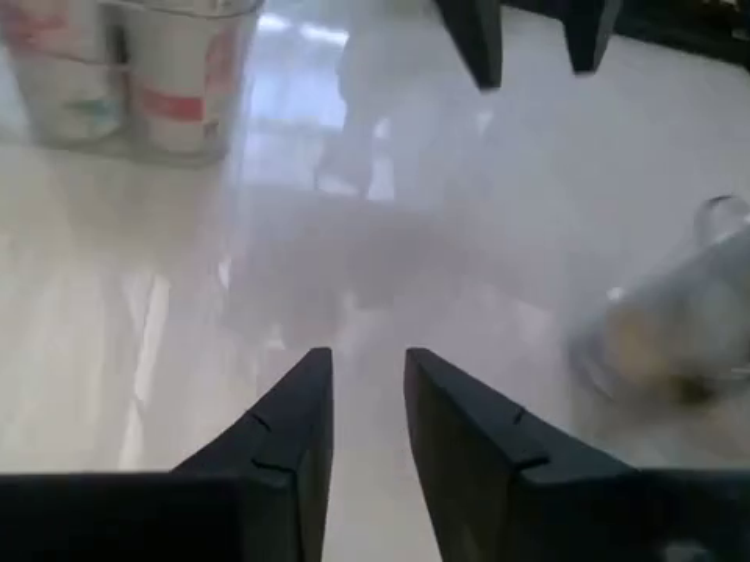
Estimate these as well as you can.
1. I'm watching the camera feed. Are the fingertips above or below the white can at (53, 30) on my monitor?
Below
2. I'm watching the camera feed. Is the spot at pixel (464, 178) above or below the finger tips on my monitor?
Above
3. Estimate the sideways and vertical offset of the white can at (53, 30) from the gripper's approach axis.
Left by 14.1 centimetres / up by 8.4 centimetres
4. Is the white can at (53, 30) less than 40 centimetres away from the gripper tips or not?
Yes
